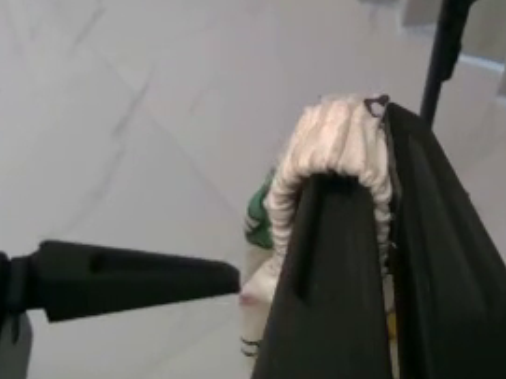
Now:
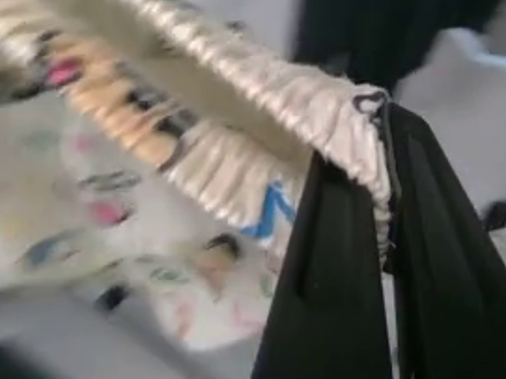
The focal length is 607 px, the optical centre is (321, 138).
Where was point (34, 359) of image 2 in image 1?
out of view
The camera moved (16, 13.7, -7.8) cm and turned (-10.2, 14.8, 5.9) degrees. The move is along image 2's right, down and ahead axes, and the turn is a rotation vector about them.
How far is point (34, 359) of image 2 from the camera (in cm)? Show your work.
Match in image 1: out of view, so can't triangulate
Depth by eye ≈ 73.0 cm
